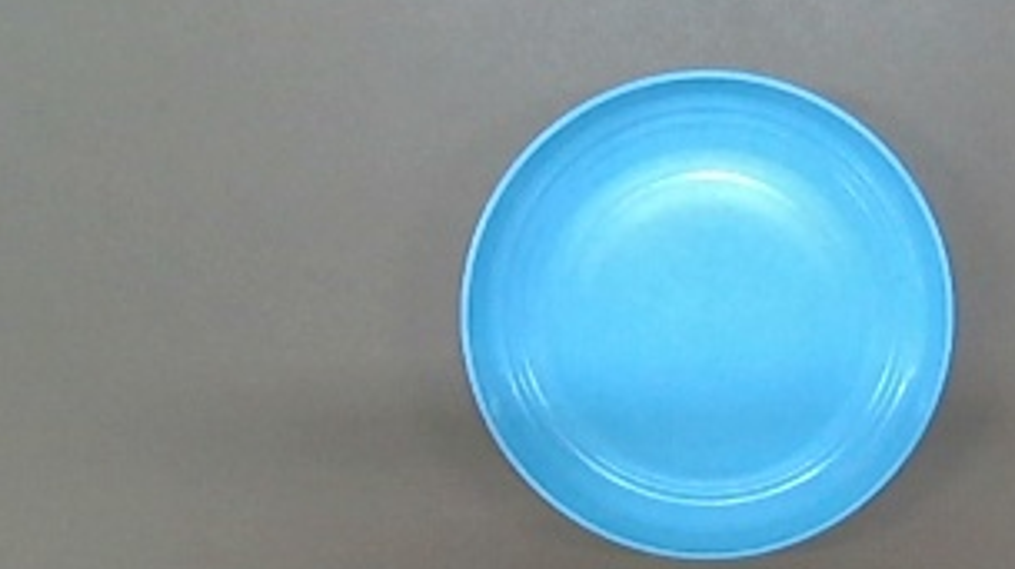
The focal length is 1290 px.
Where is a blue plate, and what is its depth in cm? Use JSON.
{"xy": [710, 311], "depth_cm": 53.3}
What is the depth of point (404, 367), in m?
0.545
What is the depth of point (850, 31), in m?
0.512
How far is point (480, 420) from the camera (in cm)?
55.0
